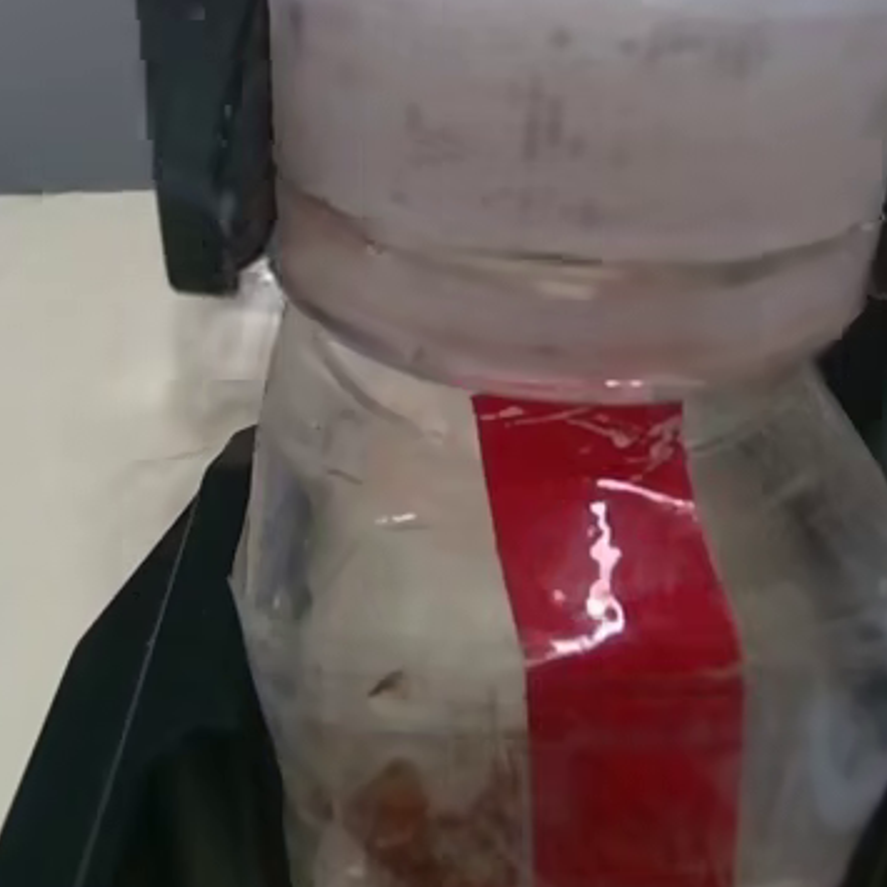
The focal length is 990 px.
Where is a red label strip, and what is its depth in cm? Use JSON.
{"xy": [618, 858], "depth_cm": 5.9}
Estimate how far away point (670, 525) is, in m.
0.06
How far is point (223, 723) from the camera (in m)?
0.06
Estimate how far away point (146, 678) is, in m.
0.06
